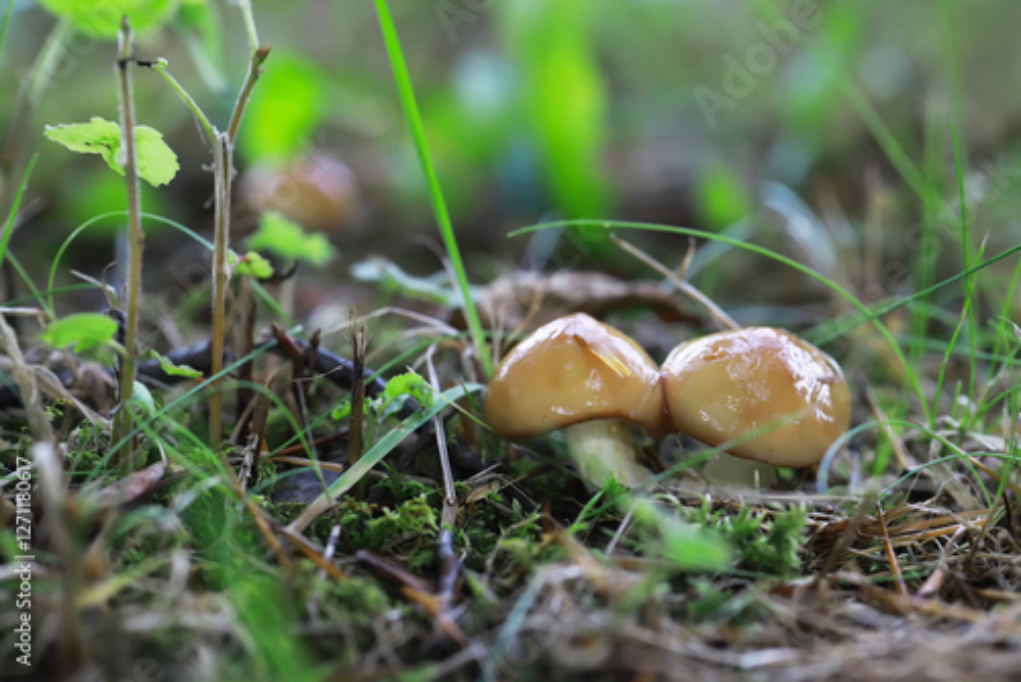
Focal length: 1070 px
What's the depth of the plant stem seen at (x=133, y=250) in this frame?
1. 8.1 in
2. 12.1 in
1
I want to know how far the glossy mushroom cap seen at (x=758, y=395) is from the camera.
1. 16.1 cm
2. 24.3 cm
2
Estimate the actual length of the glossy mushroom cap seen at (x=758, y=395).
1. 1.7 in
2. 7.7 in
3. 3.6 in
1
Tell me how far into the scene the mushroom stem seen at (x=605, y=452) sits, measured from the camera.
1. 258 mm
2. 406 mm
1
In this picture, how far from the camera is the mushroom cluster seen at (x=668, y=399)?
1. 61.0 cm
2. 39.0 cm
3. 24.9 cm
3
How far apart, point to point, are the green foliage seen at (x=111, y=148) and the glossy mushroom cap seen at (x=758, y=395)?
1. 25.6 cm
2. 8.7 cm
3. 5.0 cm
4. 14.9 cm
4
